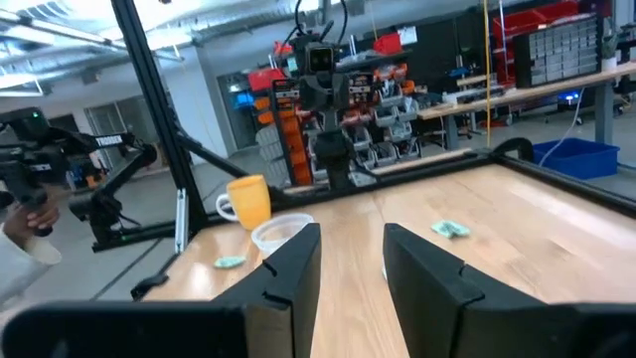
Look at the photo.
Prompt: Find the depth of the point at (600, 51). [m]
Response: 2.178 m

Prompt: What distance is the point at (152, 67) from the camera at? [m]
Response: 0.678 m

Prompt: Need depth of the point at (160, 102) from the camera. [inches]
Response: 27.1 in

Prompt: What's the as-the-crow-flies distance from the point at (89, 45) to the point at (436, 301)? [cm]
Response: 576.1 cm

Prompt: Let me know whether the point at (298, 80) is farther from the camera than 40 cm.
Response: yes

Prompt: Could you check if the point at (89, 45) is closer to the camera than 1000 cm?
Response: yes

